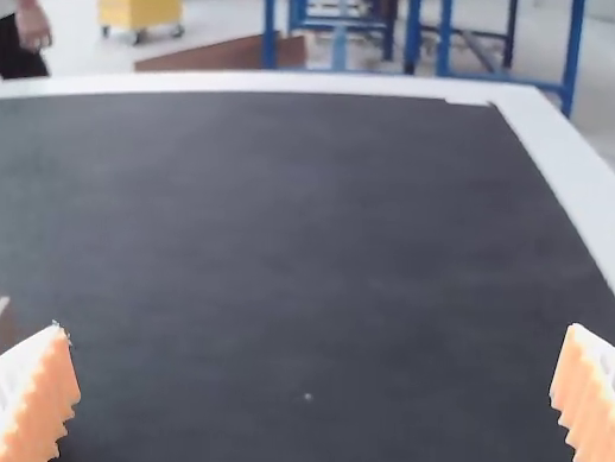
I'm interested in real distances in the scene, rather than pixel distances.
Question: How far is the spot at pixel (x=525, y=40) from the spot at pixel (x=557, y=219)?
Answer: That's roughly 488.6 centimeters.

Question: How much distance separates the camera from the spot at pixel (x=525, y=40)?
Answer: It's about 496.2 centimeters away.

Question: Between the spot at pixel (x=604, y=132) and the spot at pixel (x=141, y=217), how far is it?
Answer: Estimated: 330.4 centimeters.

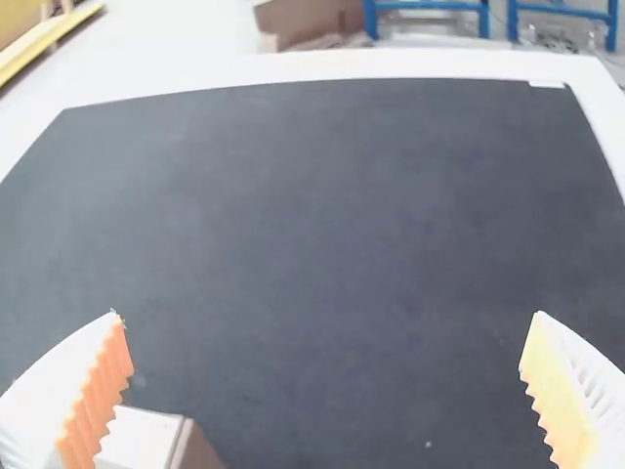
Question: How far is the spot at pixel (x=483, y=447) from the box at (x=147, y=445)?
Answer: That's roughly 25.7 centimeters.

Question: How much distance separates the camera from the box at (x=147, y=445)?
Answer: It's about 32.5 centimeters away.

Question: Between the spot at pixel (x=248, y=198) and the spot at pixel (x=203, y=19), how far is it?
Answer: Estimated: 354.3 centimeters.

